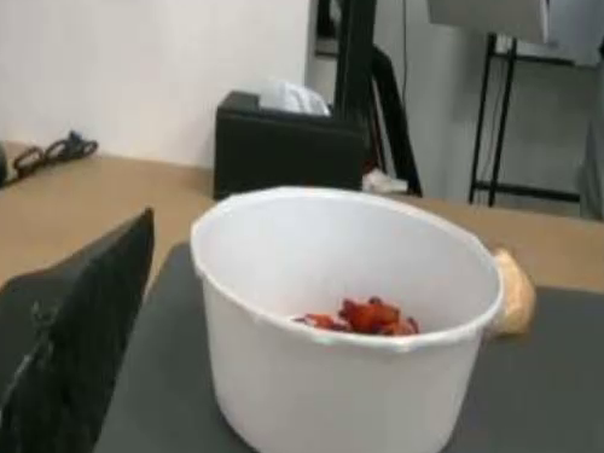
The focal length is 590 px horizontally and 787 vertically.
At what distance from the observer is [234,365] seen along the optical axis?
0.381 m

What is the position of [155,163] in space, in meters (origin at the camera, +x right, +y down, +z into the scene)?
(-0.220, -0.071, 0.902)

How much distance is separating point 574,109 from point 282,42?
2.529m

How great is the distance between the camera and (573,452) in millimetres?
423

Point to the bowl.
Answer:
[346, 331]

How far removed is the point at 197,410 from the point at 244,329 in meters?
0.100

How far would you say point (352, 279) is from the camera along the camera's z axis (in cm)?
53.3

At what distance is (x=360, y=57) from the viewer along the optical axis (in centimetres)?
100.2

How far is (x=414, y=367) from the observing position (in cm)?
34.5

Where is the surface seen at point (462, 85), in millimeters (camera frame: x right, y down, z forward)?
(818, -540, 2958)

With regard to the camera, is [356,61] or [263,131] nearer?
[263,131]

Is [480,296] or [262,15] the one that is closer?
[480,296]

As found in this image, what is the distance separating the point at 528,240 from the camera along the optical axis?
79.0 centimetres

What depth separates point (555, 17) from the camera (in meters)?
2.723

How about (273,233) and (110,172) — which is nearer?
(273,233)

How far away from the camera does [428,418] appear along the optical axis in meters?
0.373

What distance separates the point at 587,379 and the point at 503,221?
36.2cm

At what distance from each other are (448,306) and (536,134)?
2.776 m
